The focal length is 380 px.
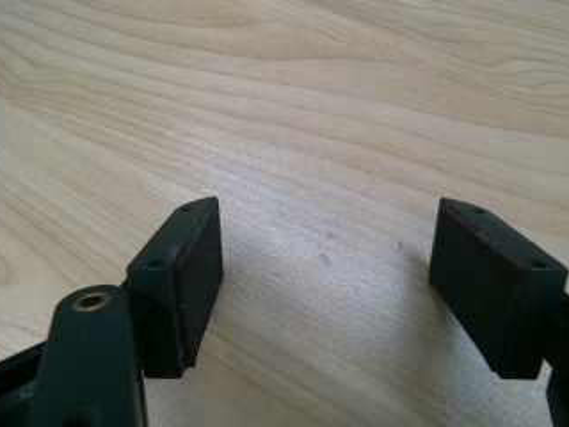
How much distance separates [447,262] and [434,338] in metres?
0.026

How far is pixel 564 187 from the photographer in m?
0.119

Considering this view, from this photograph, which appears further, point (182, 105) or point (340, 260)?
point (182, 105)

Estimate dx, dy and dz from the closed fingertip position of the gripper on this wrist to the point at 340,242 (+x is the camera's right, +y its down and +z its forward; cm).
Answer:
(0.5, 0.5, 0.1)

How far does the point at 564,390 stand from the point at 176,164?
0.113m

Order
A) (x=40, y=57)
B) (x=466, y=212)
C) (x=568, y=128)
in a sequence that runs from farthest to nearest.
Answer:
(x=40, y=57) > (x=568, y=128) > (x=466, y=212)

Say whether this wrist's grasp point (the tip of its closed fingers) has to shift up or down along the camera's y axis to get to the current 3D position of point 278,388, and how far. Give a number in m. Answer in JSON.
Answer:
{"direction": "down", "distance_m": 0.039}

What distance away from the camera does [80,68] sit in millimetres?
150

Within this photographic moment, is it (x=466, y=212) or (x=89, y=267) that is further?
(x=89, y=267)

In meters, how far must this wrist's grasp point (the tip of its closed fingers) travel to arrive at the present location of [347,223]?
0.009

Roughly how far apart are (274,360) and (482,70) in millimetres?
131

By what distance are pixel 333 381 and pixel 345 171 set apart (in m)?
0.063

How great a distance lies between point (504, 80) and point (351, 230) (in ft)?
0.292

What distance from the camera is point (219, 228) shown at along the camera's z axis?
0.297ft

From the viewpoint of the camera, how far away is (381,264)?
0.108m

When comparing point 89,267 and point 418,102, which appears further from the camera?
point 418,102

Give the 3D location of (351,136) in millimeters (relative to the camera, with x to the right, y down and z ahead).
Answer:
(23, -26, 130)

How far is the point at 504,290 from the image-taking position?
0.066 m

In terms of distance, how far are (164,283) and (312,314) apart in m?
0.049

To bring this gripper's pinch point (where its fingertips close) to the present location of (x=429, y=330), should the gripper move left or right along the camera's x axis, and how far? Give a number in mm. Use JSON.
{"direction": "right", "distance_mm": 26}

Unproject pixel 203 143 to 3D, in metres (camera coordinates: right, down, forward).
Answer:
(-0.027, -0.024, 0.130)

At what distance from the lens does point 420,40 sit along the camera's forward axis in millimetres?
154

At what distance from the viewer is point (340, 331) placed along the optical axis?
0.099m

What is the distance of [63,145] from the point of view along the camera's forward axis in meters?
0.131

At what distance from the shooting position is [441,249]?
86mm

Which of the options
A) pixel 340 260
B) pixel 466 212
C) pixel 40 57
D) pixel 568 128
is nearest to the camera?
pixel 466 212

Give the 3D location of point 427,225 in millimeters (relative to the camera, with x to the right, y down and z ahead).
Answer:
(43, 3, 114)
